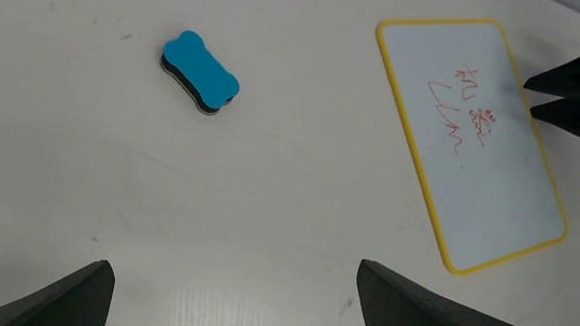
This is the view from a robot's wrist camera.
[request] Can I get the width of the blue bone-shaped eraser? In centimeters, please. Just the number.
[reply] 3.8
